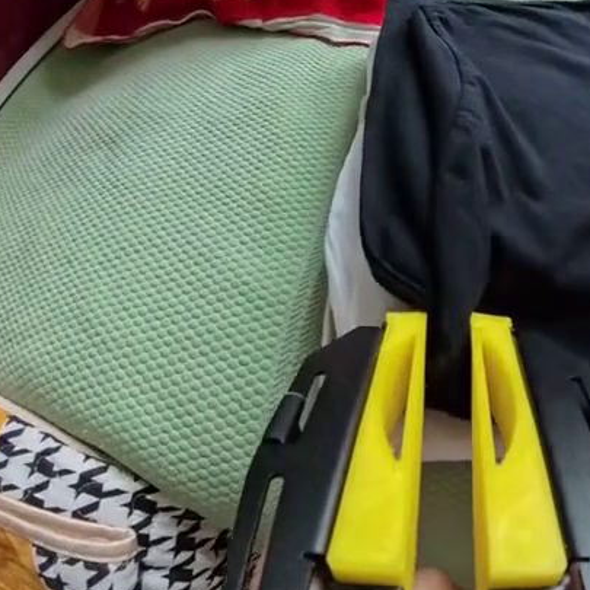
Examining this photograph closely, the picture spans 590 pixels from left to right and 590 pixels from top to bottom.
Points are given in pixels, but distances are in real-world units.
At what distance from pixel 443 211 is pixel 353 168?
0.079 m

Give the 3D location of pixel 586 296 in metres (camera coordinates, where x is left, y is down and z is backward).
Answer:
(-0.154, -0.002, -0.181)

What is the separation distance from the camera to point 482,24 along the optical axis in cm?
26.4

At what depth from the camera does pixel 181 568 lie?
0.876 feet

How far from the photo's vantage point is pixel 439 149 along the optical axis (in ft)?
0.701

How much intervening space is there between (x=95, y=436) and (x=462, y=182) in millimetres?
276

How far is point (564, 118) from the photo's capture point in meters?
0.219

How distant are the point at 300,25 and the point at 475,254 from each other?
14.06 inches

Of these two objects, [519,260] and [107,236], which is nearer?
[519,260]

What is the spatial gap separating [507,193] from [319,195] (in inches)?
5.55

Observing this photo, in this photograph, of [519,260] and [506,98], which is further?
[506,98]

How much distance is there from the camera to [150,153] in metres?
0.351

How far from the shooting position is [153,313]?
281 mm

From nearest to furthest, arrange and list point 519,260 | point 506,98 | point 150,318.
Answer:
point 519,260 → point 506,98 → point 150,318

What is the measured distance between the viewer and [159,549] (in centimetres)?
25.9

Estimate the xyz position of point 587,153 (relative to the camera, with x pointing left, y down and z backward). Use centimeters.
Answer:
(-17.6, -9.8, -20.6)

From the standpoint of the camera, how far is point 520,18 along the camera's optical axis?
0.862 ft

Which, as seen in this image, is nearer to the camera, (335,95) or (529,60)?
(529,60)

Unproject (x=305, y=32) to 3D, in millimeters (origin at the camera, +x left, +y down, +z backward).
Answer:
(10, -276, -402)

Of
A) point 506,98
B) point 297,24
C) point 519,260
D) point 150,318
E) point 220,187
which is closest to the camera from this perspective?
point 519,260

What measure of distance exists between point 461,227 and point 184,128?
0.275m

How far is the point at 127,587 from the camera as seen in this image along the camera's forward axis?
0.226 metres

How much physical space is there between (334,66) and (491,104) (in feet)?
0.650
